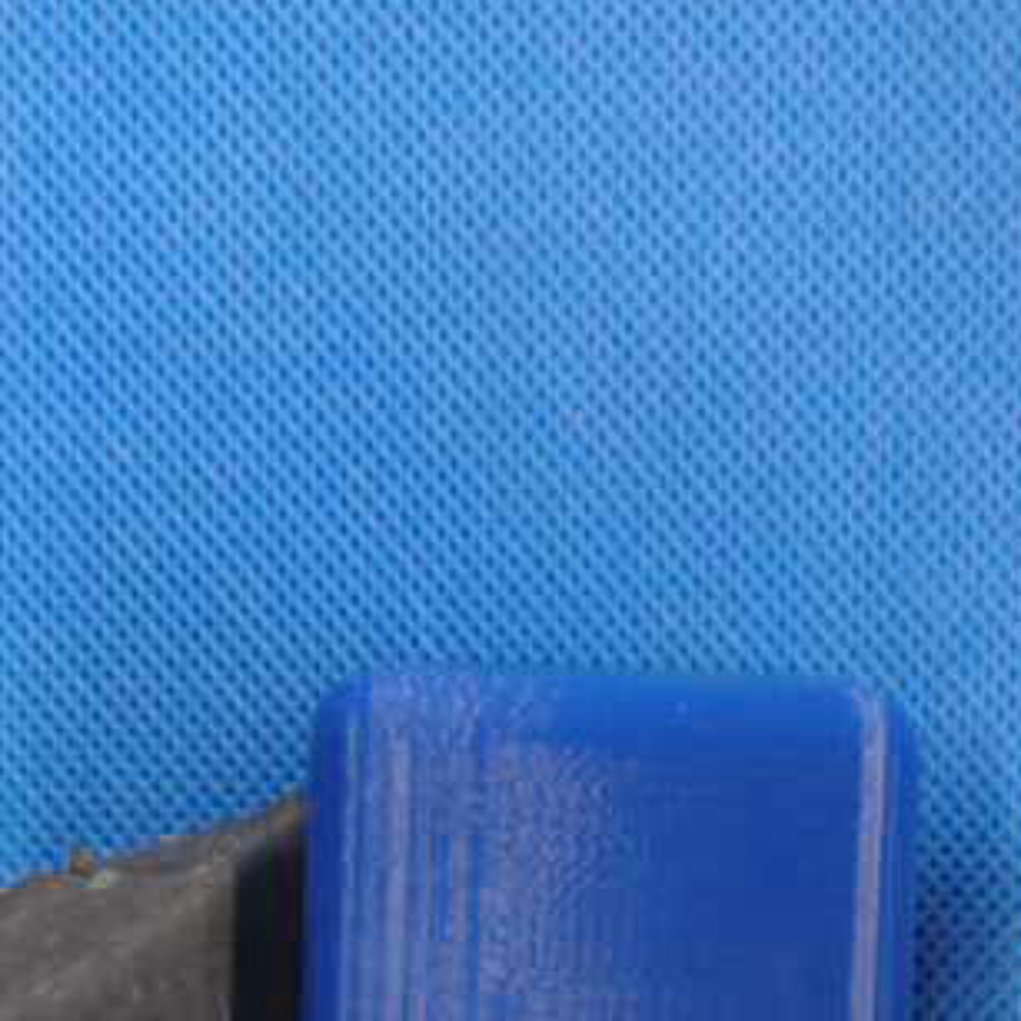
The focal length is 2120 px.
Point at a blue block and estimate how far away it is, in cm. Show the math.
Position in the image: (613, 899)
Endpoints: (307, 983), (906, 1004)
Size in the image = sqrt((906 - 307)**2 + (1004 - 983)**2) = 599 px
Real size ~ 3.7 cm
Distance from the camera = focal length * real size / size in the image = 2120 * 3.7 / 599 = 13.1 cm
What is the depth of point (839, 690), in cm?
13.2
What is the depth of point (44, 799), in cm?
17.7
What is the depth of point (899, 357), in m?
0.17
